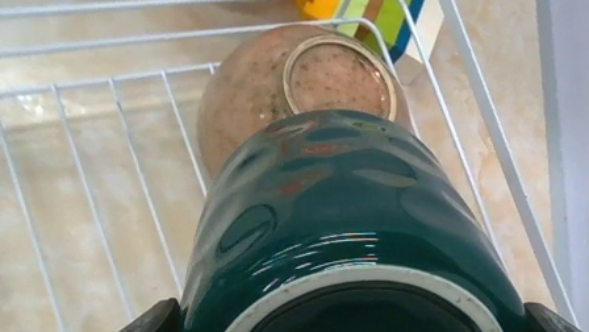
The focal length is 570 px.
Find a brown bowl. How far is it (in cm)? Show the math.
Position in the image: (251, 87)
Opposite edges: (199, 117), (382, 64)
Apparent size = sqrt((382 - 199)**2 + (117 - 64)**2) = 191 px
Actual size ~ 10.6 cm
Distance = focal length * actual size / apparent size = 570 * 10.6 / 191 = 31.6 cm
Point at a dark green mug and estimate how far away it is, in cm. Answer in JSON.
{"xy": [346, 320], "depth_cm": 11.7}
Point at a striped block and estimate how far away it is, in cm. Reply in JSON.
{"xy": [391, 4], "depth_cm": 41.3}
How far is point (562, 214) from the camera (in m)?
0.492
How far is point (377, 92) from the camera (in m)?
0.321
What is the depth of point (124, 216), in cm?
33.0
